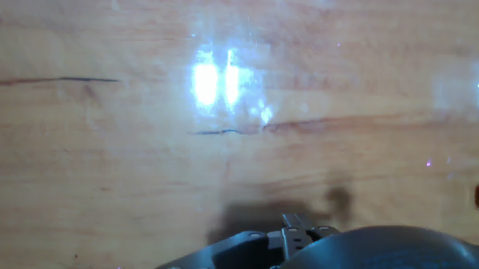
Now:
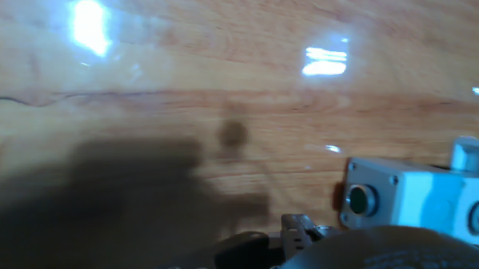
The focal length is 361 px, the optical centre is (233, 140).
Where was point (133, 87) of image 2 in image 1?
[304, 118]
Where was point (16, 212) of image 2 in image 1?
[237, 201]
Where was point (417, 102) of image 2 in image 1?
out of view
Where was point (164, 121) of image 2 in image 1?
[325, 140]
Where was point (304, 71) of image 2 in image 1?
[434, 95]
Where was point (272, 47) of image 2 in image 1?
[404, 80]
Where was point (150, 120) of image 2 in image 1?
[316, 139]
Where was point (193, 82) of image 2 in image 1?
[344, 111]
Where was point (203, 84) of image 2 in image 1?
[352, 112]
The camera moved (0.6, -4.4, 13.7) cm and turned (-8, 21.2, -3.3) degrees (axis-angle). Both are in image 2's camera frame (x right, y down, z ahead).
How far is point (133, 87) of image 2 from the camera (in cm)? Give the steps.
Same point in image 1: (304, 118)
Lens distortion: small
With the camera's turn undone = (304, 118) rotated by (8, -21.2, 3.3) degrees = (171, 67)
Shift in x = 171 - 133 = 38 px
Pixels from centre = 171 - 233 = -62 px
Depth = (focal length * move right - pixels from centre * move ahead) / shift = (361 * 0.6 - (-62) * 13.7) / 38 = (216.6 - (-849.4)) / 38 = 1066 / 38 = 28.1 cm
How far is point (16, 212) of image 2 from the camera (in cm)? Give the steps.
Same point in image 1: (237, 201)
Lens distortion: small
With the camera's turn undone = (237, 201) rotated by (8, -21.2, 3.3) degrees = (96, 148)
Shift in x = 96 - 16 = 80 px
Pixels from centre = 96 - 233 = -137 px
Depth = (focal length * move right - pixels from centre * move ahead) / shift = (361 * 0.6 - (-137) * 13.7) / 80 = (216.6 - (-1876.9)) / 80 = 2093.5 / 80 = 26.2 cm
